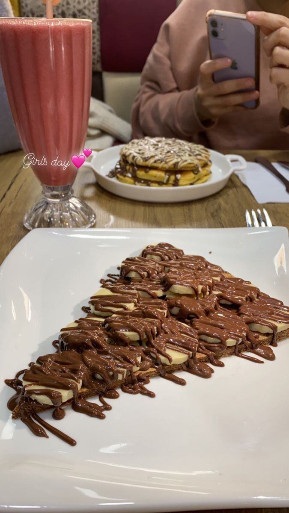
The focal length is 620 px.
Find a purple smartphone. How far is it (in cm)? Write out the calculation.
Location: (235, 47)
Endpoints: (221, 11), (256, 107)
Apparent size = √((256 - 221)² + (107 - 11)²) = 102 px
Real size ≈ 14.7 cm
Depth = focal length × real size / apparent size = 620 × 14.7 / 102 = 89.4 cm
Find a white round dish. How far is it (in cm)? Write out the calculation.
Location: (163, 193)
Endpoints: (83, 166), (243, 169)
Apparent size = √((243 - 83)² + (169 - 166)²) = 160 px
Real size ≈ 22.6 cm
Depth = focal length × real size / apparent size = 620 × 22.6 / 160 = 87.6 cm
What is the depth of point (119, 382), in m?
0.59
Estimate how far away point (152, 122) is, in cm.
116.5
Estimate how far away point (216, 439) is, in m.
0.55
